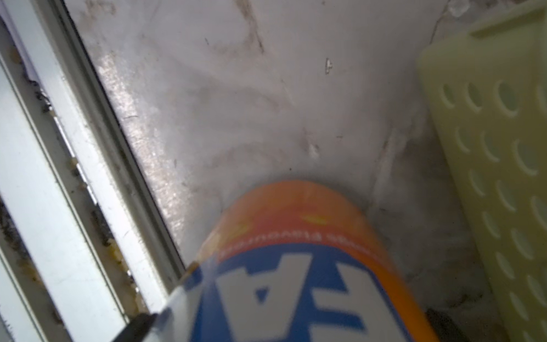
Can you tell how far the base rail located at (29, 137) is from the camera? (in inches) Round it. Write numbers in words.

Five inches.

How far does the surface at (46, 34) lie from the point of view of this shot? (in inches) Round it. Write numbers in words.

Five inches.

I'd like to know which is nearer the camera: the surface at (531, 248) or the surface at (119, 179).

The surface at (531, 248).

Tell which is farther away: the surface at (523, 262) or the surface at (343, 89).

The surface at (343, 89).

closer to camera: the surface at (489, 239) or the surface at (521, 263)?

The surface at (521, 263).

How far apart, point to point, are the base rail located at (29, 137) and the surface at (489, 239)? (in inches) Round it. Write numbers in words.

Seven inches.

How far do you reckon the surface at (119, 179) is from the surface at (343, 89)? (in inches) Round it. Write numbers in words.

Four inches.

